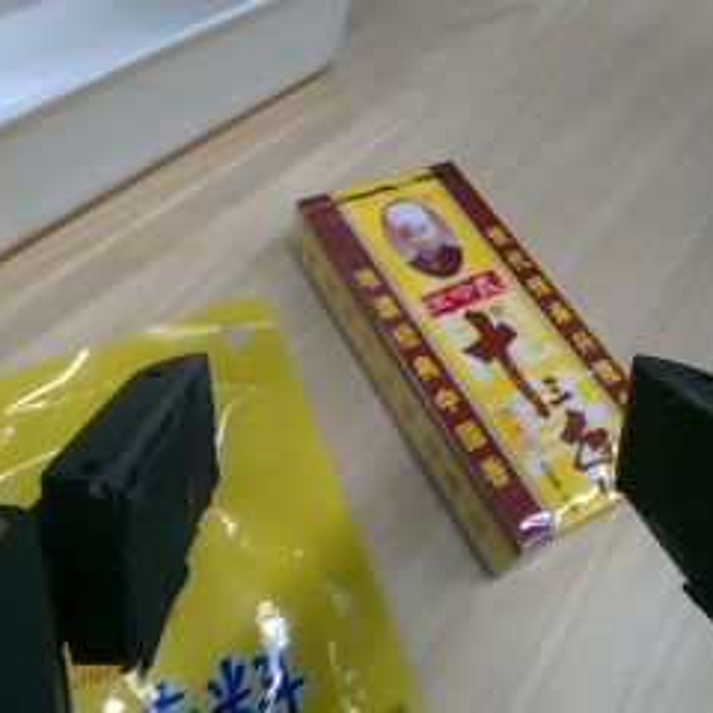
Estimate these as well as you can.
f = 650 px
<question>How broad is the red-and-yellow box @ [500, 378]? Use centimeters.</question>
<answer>I'd say 6.1 centimeters.</answer>
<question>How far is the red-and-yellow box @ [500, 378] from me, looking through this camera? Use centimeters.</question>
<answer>17.2 centimeters.</answer>
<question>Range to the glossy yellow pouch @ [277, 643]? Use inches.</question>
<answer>Estimated at 5.2 inches.</answer>
